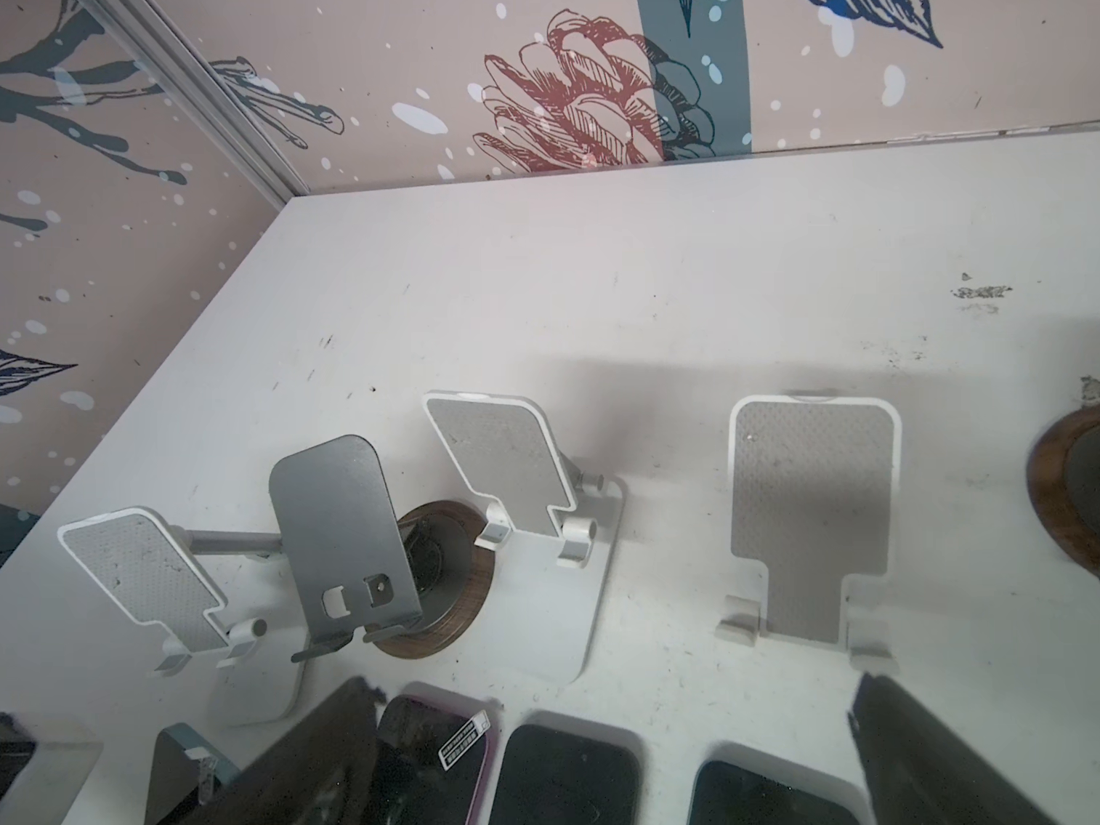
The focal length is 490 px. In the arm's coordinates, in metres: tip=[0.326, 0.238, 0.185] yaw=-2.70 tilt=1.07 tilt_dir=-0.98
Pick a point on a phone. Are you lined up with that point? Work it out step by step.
Phone: pixel (566, 786)
Where the gripper would land, going straight down: (712, 739)
Offset right in the picture ≈ -0.070 m
Offset up in the picture ≈ -0.018 m
Picture right, in the arm's axes = (cos(yaw), sin(yaw)) = (cos(-2.70), sin(-2.70)) = (-0.904, -0.427)
Picture up, in the arm's axes = (-sin(yaw), cos(yaw)) = (0.427, -0.904)
Move = offset right * picture right + offset up * picture up = -0.070 * (-0.904, -0.427) + (-0.018) * (0.427, -0.904) = (0.056, 0.046) m
New position = tip + move = (0.326, 0.238) + (0.056, 0.046) = (0.382, 0.284) m
Length of the move = sqrt(0.056^2 + 0.046^2) = 0.072 m
Lined up (within 0.02 m)? 0.072 >= 0.02, so no
